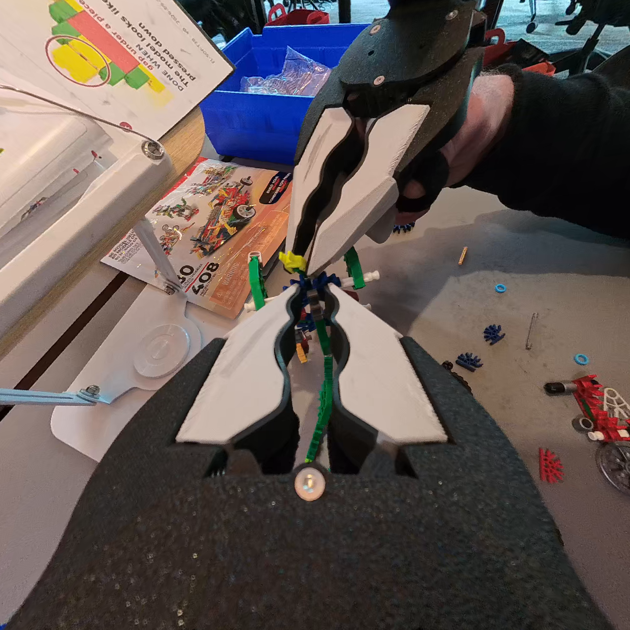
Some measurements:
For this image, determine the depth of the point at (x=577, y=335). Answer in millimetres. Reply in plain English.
The point at (x=577, y=335) sits 249mm from the camera.
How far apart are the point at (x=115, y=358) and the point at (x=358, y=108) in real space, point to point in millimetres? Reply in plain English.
distance from the point at (x=115, y=358) to the point at (x=358, y=108) is roughly 336mm
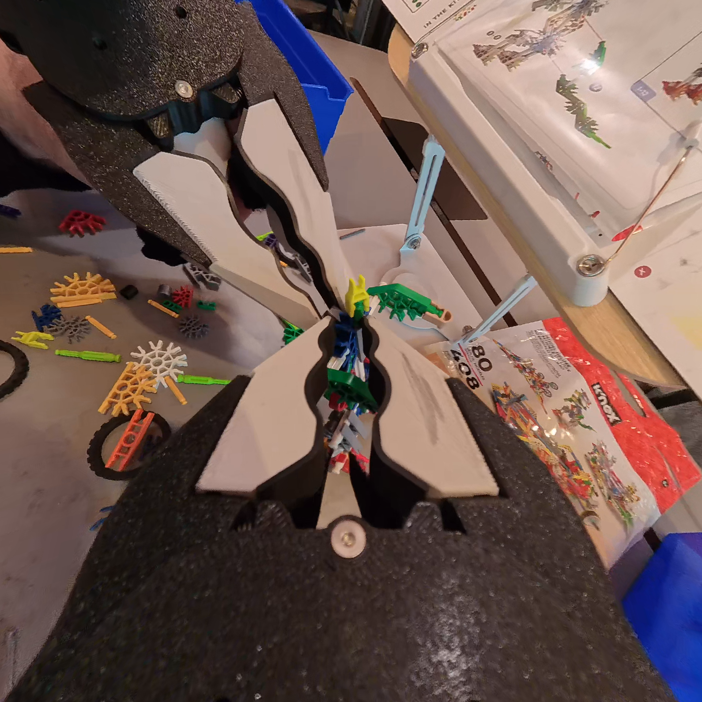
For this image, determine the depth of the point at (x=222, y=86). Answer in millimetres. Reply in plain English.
The point at (x=222, y=86) sits 116mm from the camera.
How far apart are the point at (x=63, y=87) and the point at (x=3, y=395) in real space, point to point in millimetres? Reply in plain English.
distance from the point at (x=63, y=87) to the point at (x=3, y=395) is roughly 191mm
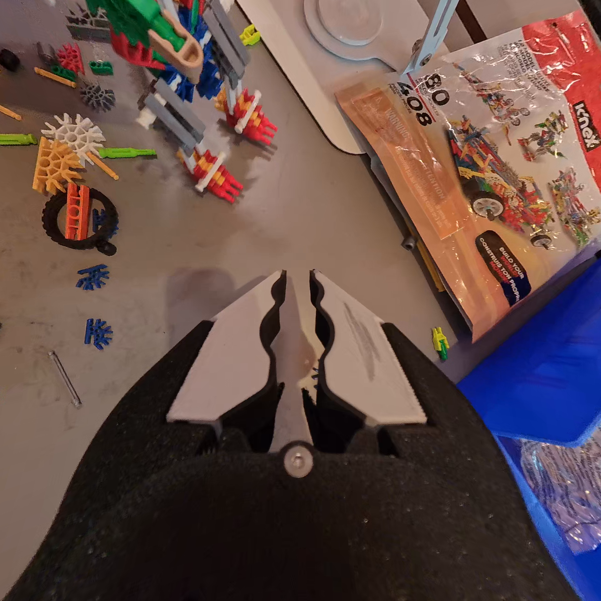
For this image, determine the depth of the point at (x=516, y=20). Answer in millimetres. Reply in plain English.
The point at (x=516, y=20) sits 282mm from the camera.
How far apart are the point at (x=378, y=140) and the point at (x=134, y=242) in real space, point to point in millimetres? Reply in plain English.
distance from the point at (x=378, y=140) to the point at (x=134, y=242) is roughly 213mm
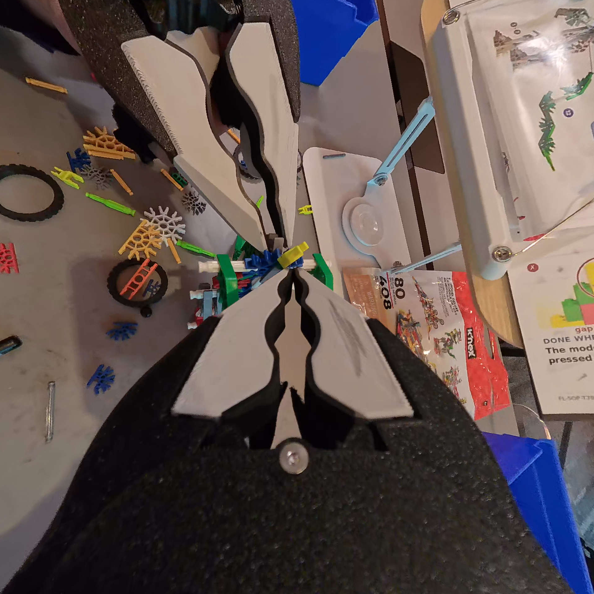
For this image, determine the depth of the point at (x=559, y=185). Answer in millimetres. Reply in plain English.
The point at (x=559, y=185) sits 173mm from the camera.
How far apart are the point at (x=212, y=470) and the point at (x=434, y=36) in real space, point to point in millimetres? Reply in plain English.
distance from the point at (x=212, y=470) to the point at (x=434, y=36) is roughly 328mm
